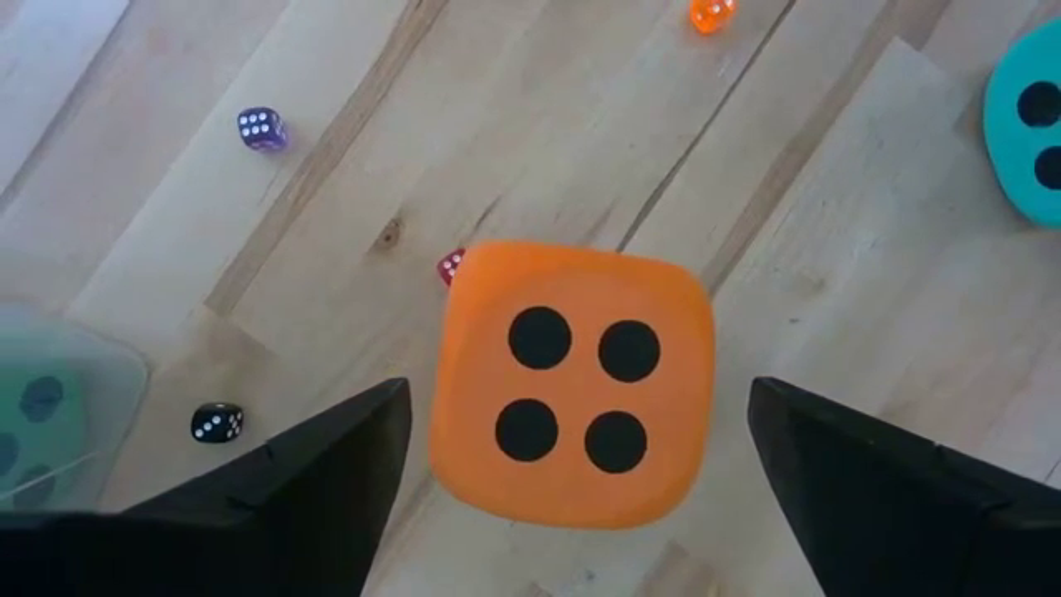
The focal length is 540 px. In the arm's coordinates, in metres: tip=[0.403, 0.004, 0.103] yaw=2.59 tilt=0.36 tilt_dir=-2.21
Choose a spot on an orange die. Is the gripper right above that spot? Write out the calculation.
Orange die: pixel (571, 385)
Where the gripper would land: (568, 373)
Offset right in the image ≈ 0.001 m
Offset up in the image ≈ -0.003 m
Image right, in the arm's axes = (cos(yaw), sin(yaw)) = (cos(2.59), sin(2.59)) = (-0.852, 0.524)
Image up, in the arm's axes = (-sin(yaw), cos(yaw)) = (-0.524, -0.852)
Move = offset right * image right + offset up * image up = 0.001 * (-0.852, 0.524) + (-0.003) * (-0.524, -0.852) = (0.001, 0.003) m
Target = tip + move = (0.403, 0.004) + (0.001, 0.003) = (0.404, 0.007) m
Distance to move = sqrt(0.001^2 + 0.003^2) = 0.003 m
Lined up (within 0.02 m)? 0.003 < 0.02, so yes
